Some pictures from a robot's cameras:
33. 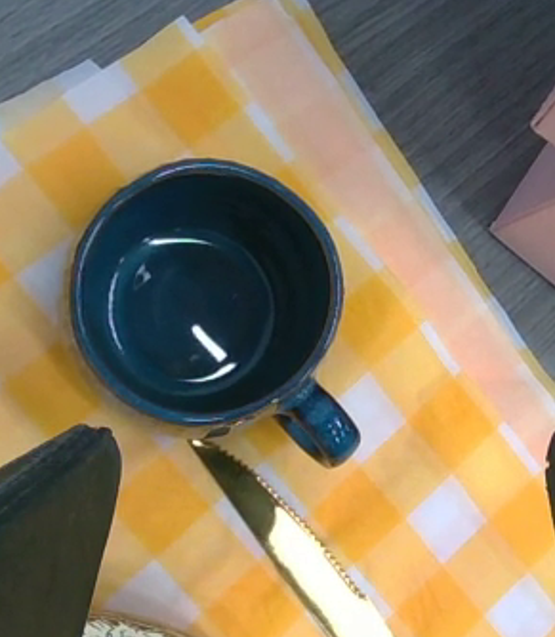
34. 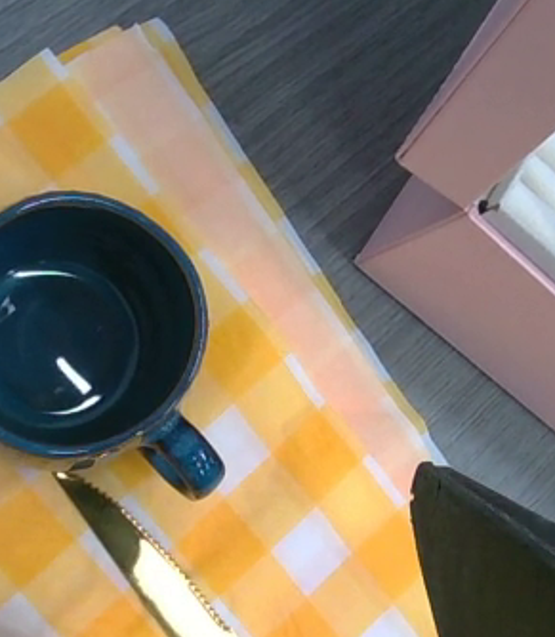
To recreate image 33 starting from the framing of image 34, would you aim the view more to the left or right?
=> left
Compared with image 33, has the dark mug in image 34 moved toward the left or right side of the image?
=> left
